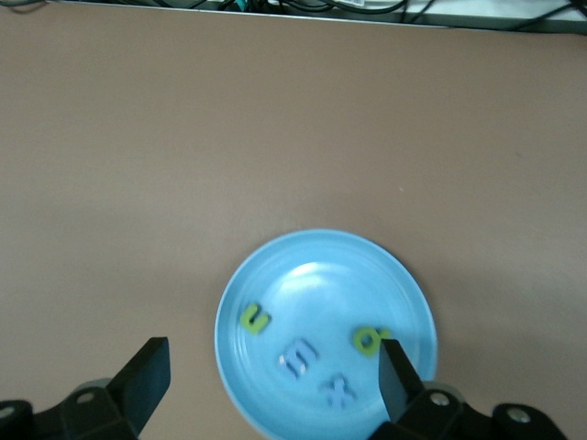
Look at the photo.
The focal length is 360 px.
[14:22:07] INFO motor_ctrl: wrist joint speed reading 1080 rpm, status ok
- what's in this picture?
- a blue plate with a few small green and blue letter-like pieces on it sits on a plain tan surface, with black gripper fingers at the bottom and some cables along the top edge.
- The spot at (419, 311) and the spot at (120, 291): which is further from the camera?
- the spot at (120, 291)
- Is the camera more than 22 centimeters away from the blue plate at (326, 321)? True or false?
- true
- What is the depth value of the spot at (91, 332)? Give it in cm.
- about 38.0 centimeters
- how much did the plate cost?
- i can't tell its price from a photo.
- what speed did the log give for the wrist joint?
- 1080 rpm
